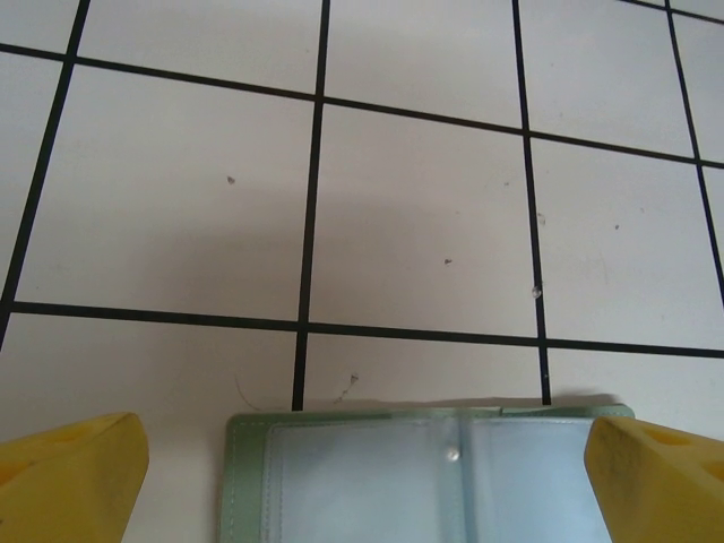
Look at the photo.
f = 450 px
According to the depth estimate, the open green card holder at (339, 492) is 15.4cm from the camera.
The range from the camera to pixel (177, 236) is 16.6cm.
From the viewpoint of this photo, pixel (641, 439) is 7.8cm away.
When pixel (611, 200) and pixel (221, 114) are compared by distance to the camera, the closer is pixel (221, 114).
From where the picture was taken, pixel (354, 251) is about 17.9cm away.
